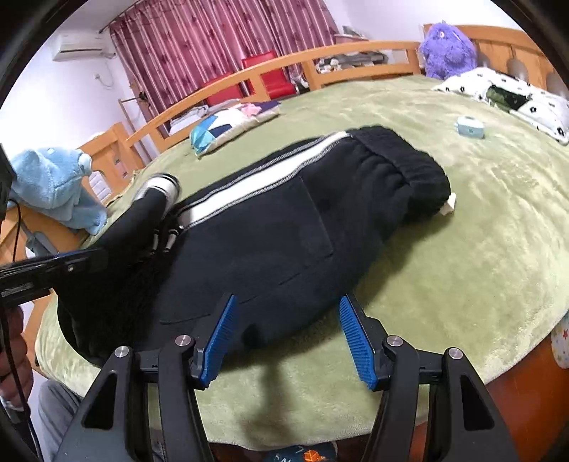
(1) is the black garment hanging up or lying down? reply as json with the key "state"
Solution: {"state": "lying down"}
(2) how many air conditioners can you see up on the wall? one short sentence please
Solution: there is one air conditioner on the wall.
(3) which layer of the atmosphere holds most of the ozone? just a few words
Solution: the stratosphere
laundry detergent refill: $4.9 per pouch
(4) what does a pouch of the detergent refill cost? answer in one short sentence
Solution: a pouch of the refill costs $4.9.
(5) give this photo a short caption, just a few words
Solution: gripper over black clothing on a bed
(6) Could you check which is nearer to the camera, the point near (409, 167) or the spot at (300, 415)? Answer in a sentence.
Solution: In the depth comparison of the point near (409, 167) and the spot at (300, 415), the closer one is the spot at (300, 415).
